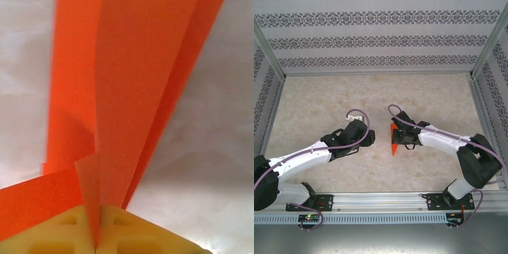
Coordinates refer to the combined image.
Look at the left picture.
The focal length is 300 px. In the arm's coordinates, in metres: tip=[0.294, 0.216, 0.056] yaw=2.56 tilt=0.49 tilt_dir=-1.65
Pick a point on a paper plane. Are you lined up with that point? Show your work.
Paper plane: at (141, 66)
Spot straight below the gripper: (115, 191)
Offset right in the picture: about 0.009 m
Offset up in the picture: about 0.052 m
Picture right, in the arm's axes = (cos(yaw), sin(yaw)) = (cos(2.56), sin(2.56)) = (-0.836, 0.549)
Picture up, in the arm's axes = (-sin(yaw), cos(yaw)) = (-0.549, -0.836)
Move = offset right * picture right + offset up * picture up = 0.009 * (-0.836, 0.549) + 0.052 * (-0.549, -0.836) = (-0.036, -0.039) m
Target = tip + move = (0.294, 0.216) + (-0.036, -0.039) = (0.258, 0.177) m
Distance to move = sqrt((-0.036)^2 + (-0.039)^2) = 0.053 m
Lined up (within 0.02 m)? 0.053 >= 0.02, so no
